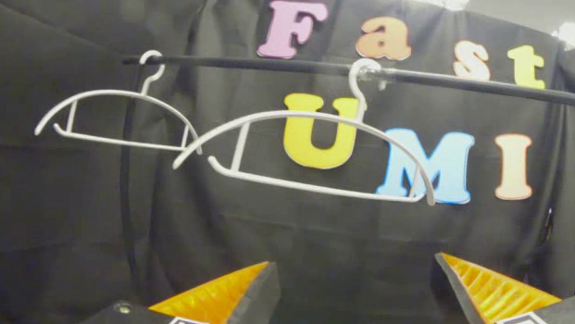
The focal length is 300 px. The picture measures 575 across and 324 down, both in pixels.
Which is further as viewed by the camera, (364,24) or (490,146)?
(364,24)

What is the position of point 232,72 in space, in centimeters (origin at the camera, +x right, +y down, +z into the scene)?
(-26.3, -44.9, 128.3)

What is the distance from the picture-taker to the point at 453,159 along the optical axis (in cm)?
104.3

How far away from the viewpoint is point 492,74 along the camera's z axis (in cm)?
103.6

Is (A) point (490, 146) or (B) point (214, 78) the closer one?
(A) point (490, 146)

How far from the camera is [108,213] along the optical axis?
1.027 metres

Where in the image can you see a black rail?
[407, 76]

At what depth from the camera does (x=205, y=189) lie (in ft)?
3.981

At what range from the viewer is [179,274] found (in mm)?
1203

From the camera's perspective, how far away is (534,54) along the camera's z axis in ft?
3.160

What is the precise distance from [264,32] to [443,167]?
3.580 feet

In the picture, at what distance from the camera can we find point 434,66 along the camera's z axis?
3.694 ft

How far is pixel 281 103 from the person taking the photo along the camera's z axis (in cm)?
123.5

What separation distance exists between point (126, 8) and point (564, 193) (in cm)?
201.9

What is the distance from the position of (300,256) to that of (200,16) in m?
1.395

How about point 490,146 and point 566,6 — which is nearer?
point 490,146

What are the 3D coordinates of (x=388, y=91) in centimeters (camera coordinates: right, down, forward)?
(41.9, -33.3, 114.7)

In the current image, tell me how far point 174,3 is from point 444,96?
1375 mm
